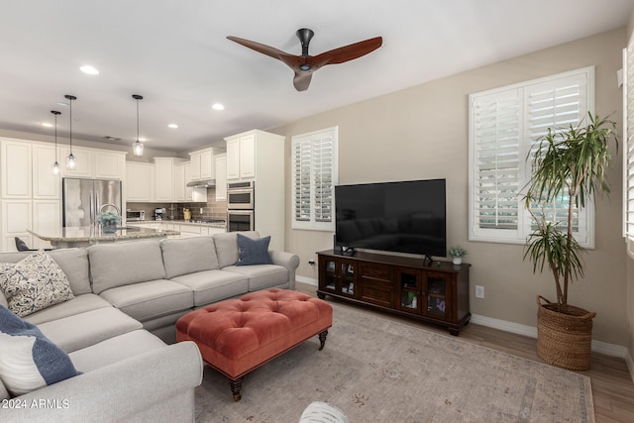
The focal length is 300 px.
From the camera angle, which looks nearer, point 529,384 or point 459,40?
point 529,384

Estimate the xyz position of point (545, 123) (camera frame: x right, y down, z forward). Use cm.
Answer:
(211, -82, 274)

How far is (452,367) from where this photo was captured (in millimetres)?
2299

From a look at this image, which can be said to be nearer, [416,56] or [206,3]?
[206,3]

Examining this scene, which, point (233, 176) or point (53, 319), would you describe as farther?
point (233, 176)

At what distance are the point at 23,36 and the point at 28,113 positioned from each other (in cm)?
275

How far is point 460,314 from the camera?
116 inches

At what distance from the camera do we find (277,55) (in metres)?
2.28

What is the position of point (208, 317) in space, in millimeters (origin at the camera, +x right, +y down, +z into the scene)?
(-768, 750, 2094)

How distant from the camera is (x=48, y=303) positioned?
83.0 inches

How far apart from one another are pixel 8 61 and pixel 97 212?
3.54m

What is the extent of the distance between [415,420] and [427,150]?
2704mm

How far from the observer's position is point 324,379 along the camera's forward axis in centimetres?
212

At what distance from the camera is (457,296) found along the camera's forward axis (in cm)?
285

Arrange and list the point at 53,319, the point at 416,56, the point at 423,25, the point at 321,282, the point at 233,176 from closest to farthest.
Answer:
the point at 53,319 → the point at 423,25 → the point at 416,56 → the point at 321,282 → the point at 233,176

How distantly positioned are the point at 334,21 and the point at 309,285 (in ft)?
11.6

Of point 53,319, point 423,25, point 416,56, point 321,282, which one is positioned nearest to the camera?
point 53,319

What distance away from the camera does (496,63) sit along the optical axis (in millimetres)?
3021

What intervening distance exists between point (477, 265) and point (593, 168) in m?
1.36

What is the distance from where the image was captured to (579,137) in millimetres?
2230

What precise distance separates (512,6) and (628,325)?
2650 millimetres

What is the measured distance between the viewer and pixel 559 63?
2.69 metres

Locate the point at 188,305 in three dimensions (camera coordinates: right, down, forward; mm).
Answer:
(-1149, 843, 2650)
